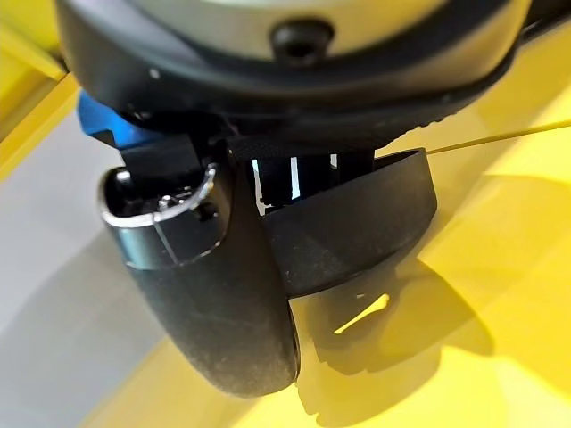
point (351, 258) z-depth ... 9 cm
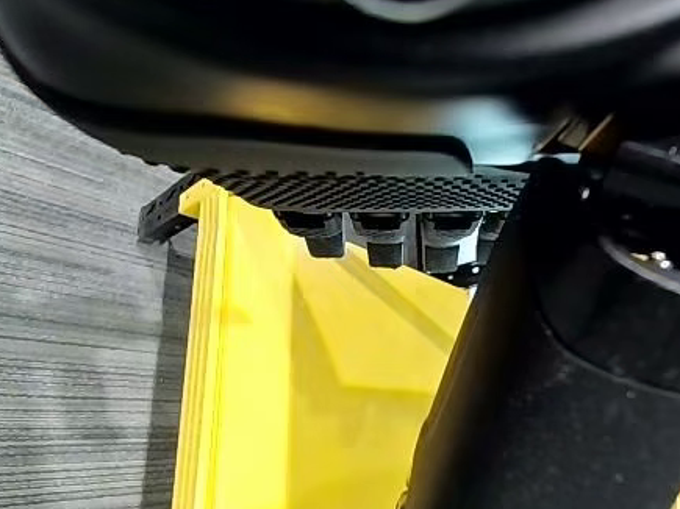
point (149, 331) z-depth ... 66 cm
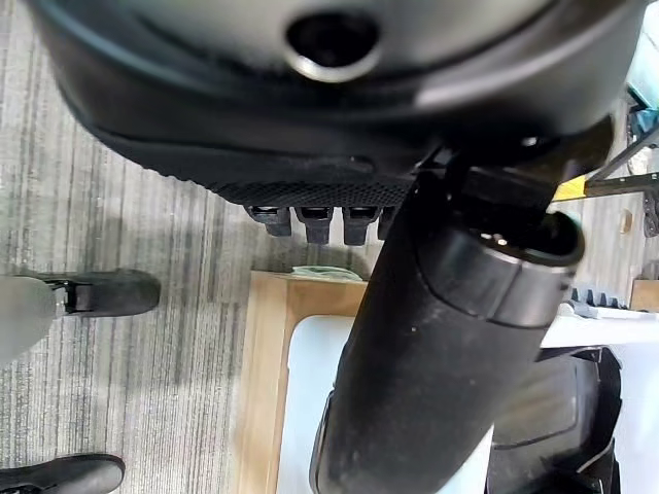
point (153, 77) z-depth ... 5 cm
